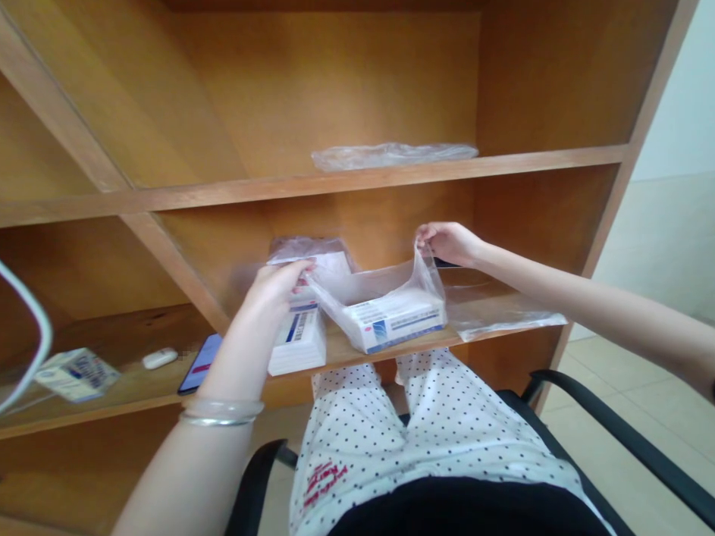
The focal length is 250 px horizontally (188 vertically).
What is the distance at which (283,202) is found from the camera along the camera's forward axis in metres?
0.599

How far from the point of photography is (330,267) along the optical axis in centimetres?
52.0

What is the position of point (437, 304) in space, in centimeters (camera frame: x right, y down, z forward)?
(12.9, 7.7, 37.9)

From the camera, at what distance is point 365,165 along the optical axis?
0.344m

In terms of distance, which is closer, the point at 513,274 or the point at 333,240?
the point at 513,274

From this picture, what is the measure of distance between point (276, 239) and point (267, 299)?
1.174 ft

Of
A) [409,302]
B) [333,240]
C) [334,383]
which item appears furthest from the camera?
[333,240]

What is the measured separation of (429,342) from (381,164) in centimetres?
36.5

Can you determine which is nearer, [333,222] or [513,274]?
[513,274]

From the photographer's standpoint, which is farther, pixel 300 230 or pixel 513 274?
pixel 300 230

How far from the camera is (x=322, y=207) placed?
607 millimetres

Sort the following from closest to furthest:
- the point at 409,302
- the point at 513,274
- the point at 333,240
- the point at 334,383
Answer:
the point at 513,274 < the point at 409,302 < the point at 334,383 < the point at 333,240

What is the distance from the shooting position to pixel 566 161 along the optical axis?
0.248 meters

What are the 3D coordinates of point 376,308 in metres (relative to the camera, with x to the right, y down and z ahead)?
(0.031, 0.086, 0.396)

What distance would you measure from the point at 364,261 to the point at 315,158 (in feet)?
1.223

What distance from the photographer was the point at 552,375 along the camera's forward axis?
358mm

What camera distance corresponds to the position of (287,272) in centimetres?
29.7

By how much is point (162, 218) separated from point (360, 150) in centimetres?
24.4

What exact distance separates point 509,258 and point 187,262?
0.356m

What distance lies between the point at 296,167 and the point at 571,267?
598 mm

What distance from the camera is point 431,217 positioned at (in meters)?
0.635

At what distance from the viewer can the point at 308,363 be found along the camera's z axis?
36.9cm

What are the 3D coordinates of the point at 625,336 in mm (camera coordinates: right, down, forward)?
(245, 84, 190)
